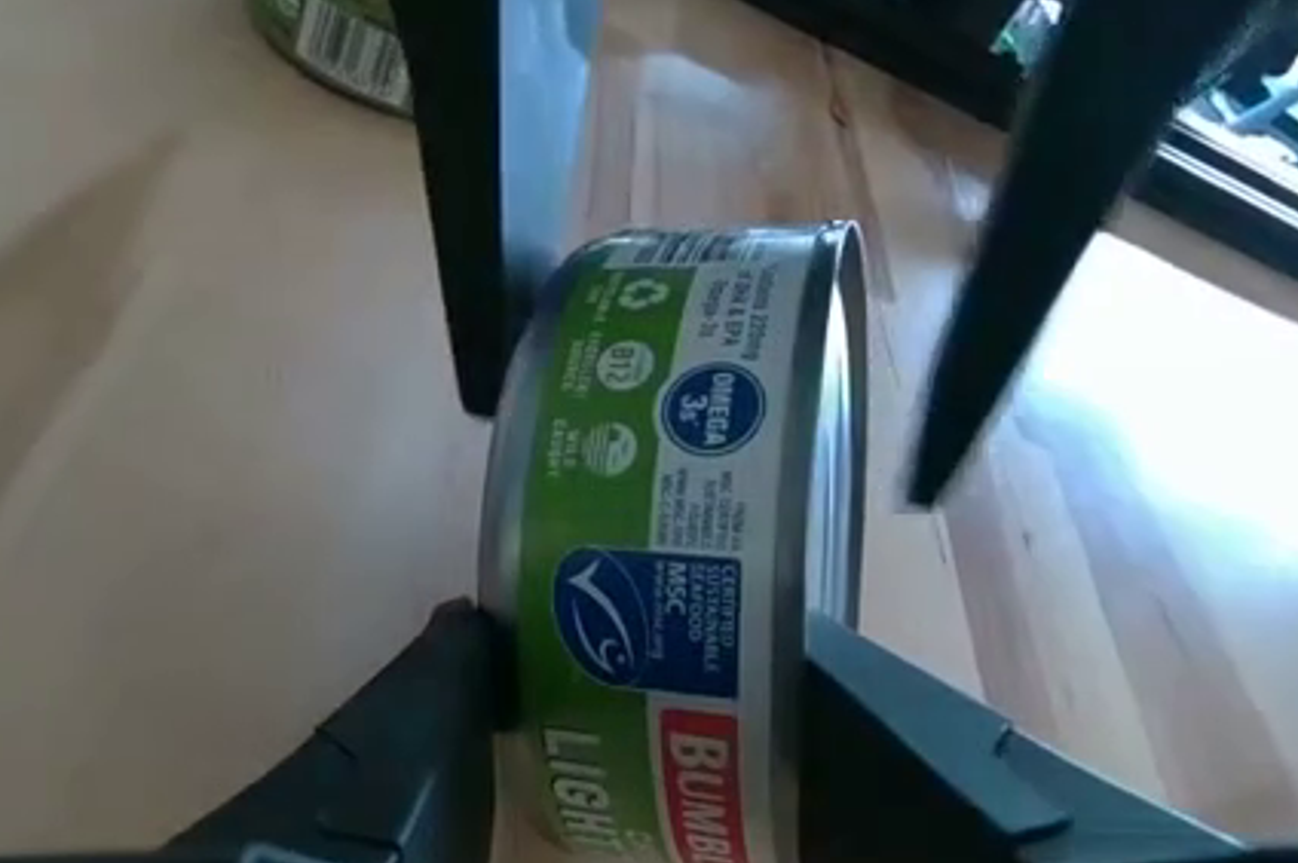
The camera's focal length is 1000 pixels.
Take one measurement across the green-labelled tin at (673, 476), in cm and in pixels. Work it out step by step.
Real size: about 6.8 cm
Edge pixels: (651, 853), (688, 230)
Size in pixels = sqrt((688 - 651)^2 + (853 - 230)^2) = 624 px
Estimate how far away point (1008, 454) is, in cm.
26.8
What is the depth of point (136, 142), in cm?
20.7
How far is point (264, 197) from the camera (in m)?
0.212
